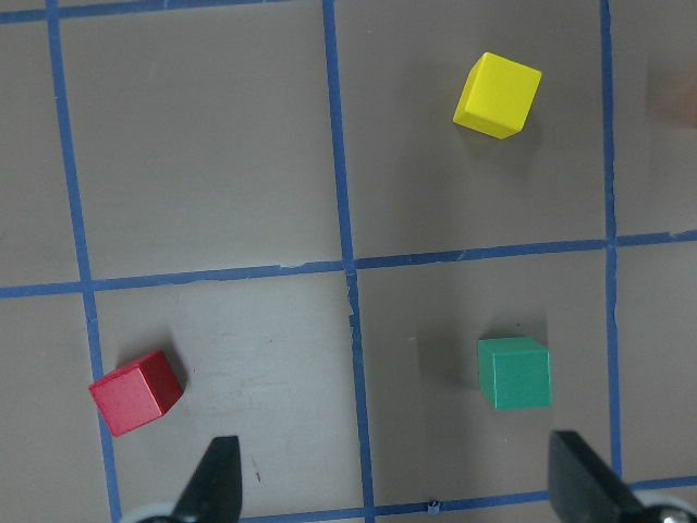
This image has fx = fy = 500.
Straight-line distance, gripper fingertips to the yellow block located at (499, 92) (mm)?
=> 326 mm.
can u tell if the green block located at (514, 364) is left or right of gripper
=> Right.
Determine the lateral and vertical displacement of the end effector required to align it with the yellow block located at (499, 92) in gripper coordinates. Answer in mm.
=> Right by 103 mm; up by 165 mm.
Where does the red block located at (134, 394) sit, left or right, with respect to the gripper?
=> Left.
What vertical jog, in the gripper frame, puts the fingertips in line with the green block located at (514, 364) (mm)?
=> Down by 56 mm.
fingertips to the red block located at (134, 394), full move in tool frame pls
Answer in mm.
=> Left by 195 mm; down by 81 mm; forward by 250 mm.
